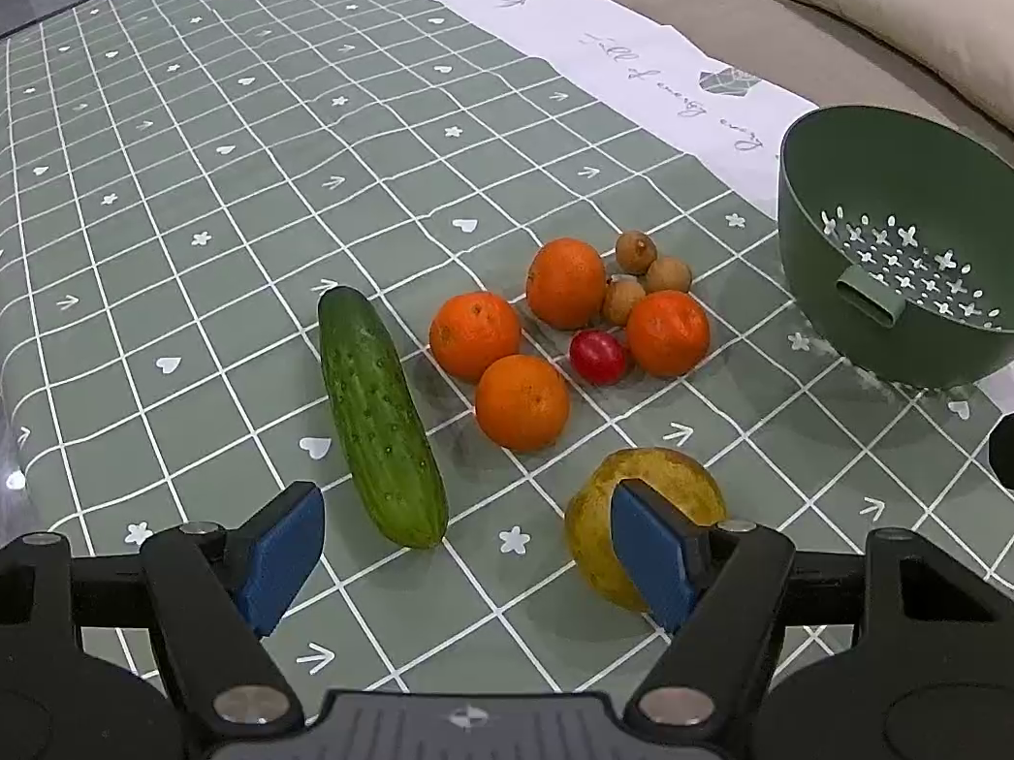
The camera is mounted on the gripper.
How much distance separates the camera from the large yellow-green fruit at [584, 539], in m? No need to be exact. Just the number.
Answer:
0.27
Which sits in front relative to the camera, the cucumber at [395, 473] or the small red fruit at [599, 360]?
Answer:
cucumber
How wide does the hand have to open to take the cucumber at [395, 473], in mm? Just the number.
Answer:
36
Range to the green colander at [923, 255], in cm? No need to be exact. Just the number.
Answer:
42
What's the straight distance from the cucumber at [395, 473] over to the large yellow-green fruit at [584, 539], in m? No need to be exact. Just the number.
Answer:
0.08
